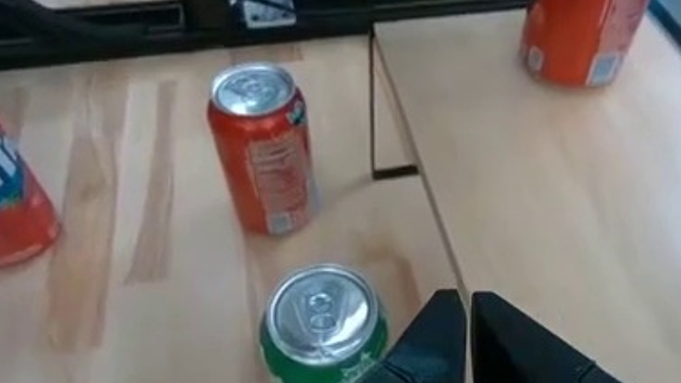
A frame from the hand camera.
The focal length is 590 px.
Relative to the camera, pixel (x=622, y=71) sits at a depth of 14.2 inches.
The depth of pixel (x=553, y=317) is 9.6 inches.
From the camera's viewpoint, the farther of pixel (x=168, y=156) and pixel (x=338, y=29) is pixel (x=338, y=29).
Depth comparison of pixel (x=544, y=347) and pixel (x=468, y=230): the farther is pixel (x=468, y=230).
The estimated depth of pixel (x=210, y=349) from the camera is 16.1 inches.
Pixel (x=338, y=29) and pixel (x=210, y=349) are 14.9 inches apart.
